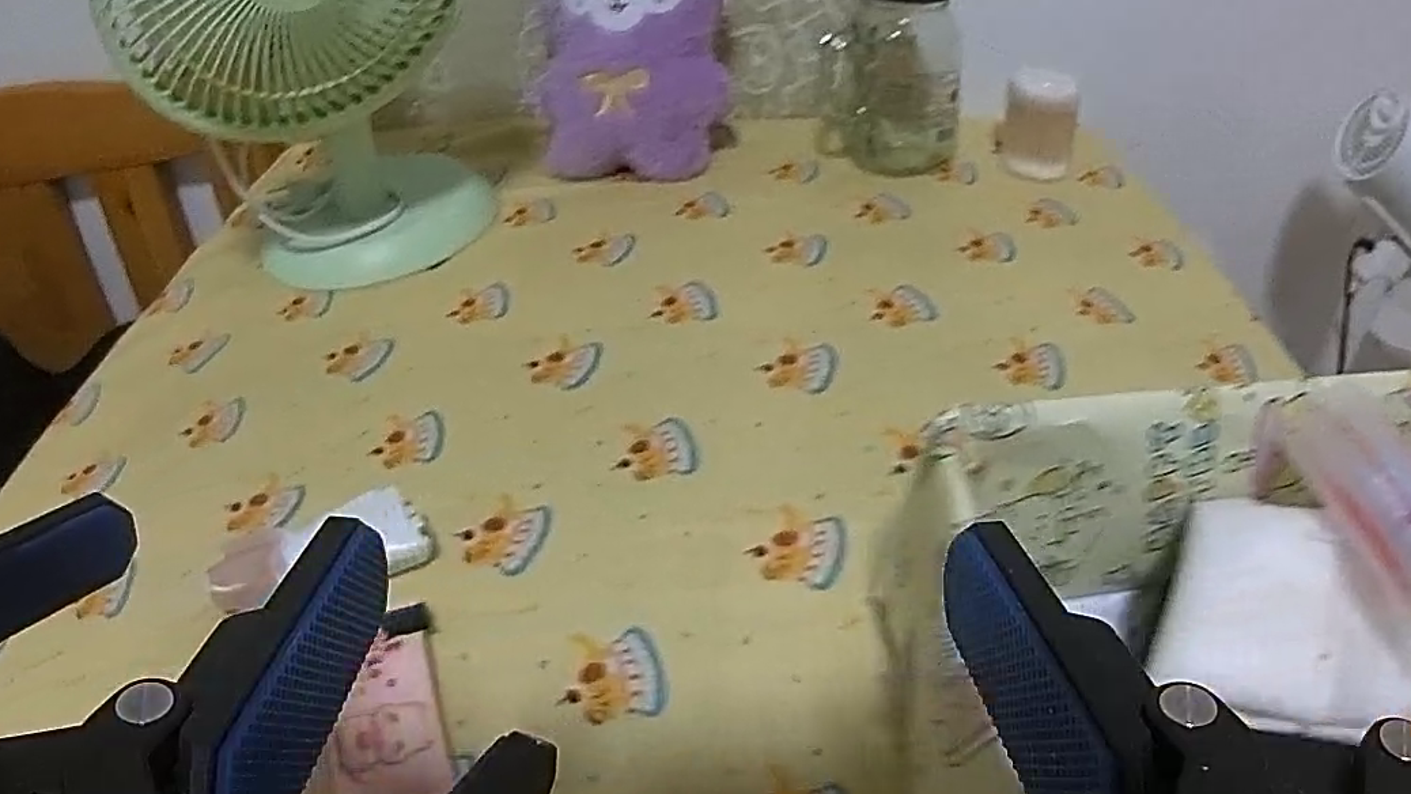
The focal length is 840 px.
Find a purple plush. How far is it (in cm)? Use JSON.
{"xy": [631, 45], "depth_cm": 55.3}
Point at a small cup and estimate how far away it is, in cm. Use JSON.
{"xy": [1039, 113], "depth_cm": 54.3}
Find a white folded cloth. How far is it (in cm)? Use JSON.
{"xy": [1283, 616], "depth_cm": 17.2}
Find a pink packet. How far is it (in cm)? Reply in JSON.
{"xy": [386, 738], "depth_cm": 23.7}
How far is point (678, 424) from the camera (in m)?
0.376
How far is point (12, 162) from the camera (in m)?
0.697
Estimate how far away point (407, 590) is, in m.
0.304
